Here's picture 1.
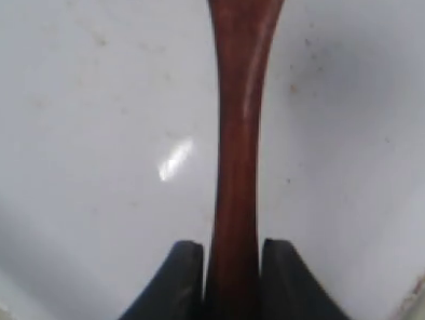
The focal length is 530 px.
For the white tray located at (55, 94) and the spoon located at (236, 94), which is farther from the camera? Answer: The white tray
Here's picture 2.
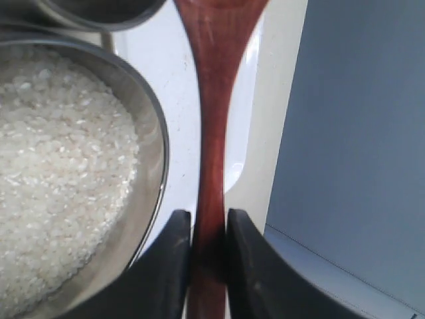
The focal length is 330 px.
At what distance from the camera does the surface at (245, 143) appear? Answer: 40.8 centimetres
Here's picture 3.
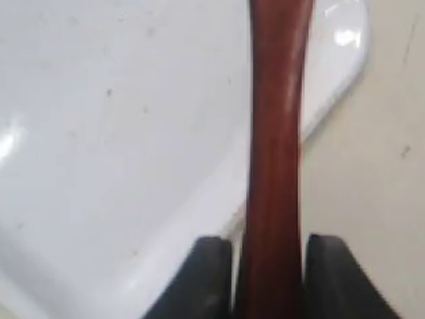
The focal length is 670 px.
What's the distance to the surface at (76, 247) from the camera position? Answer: 24.4 centimetres
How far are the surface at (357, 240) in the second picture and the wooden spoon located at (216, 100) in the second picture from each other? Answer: 92.4 centimetres
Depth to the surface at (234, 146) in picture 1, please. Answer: 9.9 centimetres
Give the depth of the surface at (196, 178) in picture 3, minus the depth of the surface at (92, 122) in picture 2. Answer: 11.7 centimetres
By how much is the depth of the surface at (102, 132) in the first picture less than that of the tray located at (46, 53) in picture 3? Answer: 8.3 centimetres
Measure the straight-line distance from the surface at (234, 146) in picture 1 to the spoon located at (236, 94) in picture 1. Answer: 1.0 centimetres
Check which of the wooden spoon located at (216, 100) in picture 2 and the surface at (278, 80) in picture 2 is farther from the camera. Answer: The surface at (278, 80) in picture 2
